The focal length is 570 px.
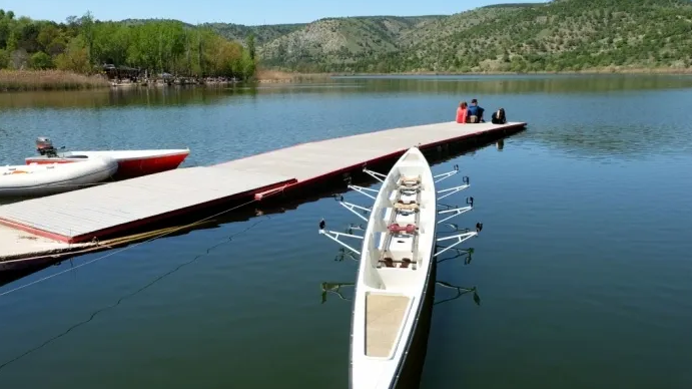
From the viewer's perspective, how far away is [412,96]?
248 feet

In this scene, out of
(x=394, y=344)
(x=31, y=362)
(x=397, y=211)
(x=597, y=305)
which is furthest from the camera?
(x=397, y=211)

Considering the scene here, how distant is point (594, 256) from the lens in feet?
45.3

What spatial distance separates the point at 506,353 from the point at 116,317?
23.7 feet

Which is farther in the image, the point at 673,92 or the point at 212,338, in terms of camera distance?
the point at 673,92

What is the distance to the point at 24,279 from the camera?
12.9m

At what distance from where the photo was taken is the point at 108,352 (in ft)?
31.4

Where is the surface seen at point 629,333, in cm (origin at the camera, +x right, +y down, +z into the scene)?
(496, 243, 994)

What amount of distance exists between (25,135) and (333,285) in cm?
3120

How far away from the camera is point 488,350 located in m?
9.43

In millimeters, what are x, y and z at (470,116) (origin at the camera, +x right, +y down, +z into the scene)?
(8258, -5162, 37725)

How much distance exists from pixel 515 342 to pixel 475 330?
758 mm

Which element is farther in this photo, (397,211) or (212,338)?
(397,211)

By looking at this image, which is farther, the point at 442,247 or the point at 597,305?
the point at 442,247

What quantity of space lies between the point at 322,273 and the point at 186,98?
67.2m

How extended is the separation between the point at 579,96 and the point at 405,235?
192 ft

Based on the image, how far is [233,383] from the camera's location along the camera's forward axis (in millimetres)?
8488

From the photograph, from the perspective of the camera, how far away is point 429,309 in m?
10.8

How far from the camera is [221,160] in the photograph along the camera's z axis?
27.4m

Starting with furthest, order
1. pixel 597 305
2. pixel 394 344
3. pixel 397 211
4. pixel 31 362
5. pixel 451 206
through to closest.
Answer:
pixel 451 206
pixel 397 211
pixel 597 305
pixel 31 362
pixel 394 344

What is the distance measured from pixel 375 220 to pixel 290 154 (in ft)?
44.2

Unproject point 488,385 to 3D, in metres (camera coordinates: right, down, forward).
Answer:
(2.10, 2.81, 8.38)

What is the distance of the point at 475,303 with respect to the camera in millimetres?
11357
